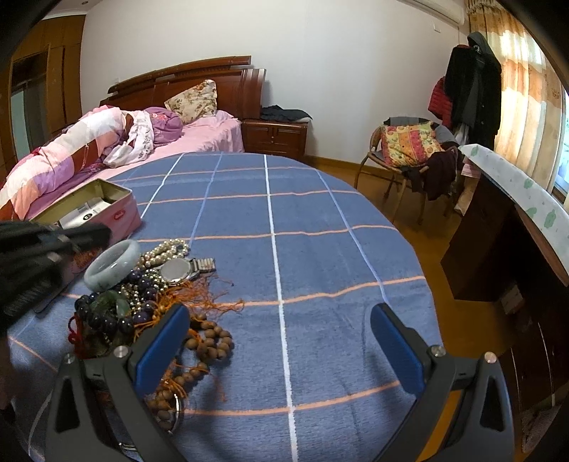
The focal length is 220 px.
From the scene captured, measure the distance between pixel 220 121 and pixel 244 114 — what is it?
0.847ft

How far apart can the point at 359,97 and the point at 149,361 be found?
2.228 meters

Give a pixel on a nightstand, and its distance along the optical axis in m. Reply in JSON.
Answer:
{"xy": [276, 137], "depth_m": 1.598}

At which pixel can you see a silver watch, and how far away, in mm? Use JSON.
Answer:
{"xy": [178, 268], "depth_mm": 189}

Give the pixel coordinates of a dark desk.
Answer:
(498, 249)

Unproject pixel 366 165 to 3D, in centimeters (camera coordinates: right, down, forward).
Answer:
(91.9, -79.4, 201.2)

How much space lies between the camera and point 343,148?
1.953 meters

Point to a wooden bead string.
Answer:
(210, 343)

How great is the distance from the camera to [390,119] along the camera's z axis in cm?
124.0

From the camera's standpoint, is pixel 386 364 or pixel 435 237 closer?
pixel 386 364

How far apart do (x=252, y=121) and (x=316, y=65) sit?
82.9cm

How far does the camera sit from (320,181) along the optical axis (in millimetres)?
340

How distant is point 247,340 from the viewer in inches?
5.75

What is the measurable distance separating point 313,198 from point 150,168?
0.327 meters

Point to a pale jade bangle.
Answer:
[112,265]

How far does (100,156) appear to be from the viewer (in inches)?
30.35

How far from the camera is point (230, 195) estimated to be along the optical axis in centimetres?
30.5

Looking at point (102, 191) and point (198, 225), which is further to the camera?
point (102, 191)

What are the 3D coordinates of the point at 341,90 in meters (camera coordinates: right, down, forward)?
(0.586, -1.405, 1.581)

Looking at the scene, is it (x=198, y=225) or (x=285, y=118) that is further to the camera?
(x=285, y=118)

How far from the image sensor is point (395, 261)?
204 mm

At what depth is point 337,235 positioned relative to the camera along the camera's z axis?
0.241 metres

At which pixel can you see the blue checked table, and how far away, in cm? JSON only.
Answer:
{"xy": [320, 249], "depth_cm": 22.4}
